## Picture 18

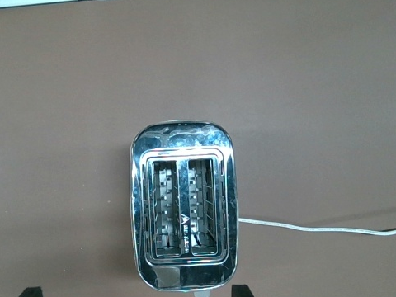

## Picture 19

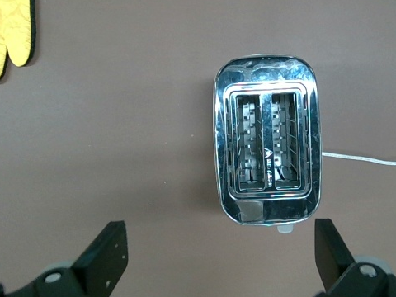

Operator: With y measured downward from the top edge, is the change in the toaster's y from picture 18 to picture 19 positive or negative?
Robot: negative
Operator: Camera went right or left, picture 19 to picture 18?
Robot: right
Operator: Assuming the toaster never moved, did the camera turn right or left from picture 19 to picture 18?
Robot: right
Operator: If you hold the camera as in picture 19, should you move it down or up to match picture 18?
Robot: up
